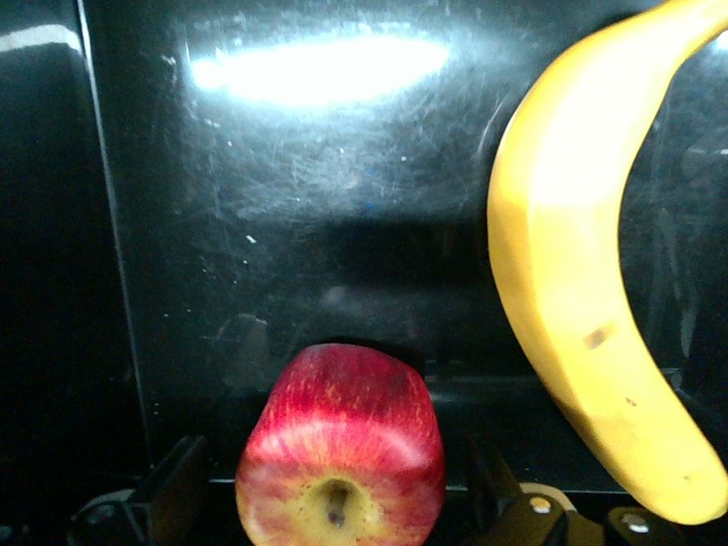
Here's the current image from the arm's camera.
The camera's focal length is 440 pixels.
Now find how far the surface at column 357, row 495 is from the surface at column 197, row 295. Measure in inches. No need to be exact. My estimate is 4 inches.
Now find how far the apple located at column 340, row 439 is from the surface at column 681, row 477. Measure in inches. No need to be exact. My estimate is 5 inches.
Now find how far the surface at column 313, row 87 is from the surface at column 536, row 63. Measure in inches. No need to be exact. My estimate is 3 inches.
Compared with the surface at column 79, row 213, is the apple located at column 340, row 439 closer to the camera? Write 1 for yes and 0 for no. 1
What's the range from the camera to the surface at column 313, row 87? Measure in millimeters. It's about 158 millimeters away.
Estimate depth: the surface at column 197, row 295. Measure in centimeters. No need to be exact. Close to 18 centimeters.
